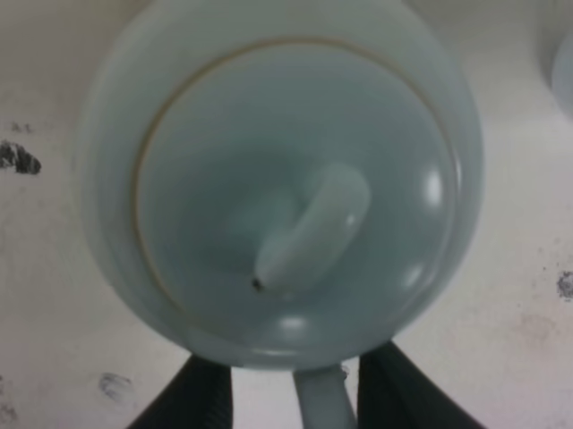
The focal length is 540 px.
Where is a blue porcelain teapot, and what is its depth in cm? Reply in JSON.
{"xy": [286, 178], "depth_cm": 7.4}
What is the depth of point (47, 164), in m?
0.143
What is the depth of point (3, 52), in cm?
13.4
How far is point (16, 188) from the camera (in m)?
0.144
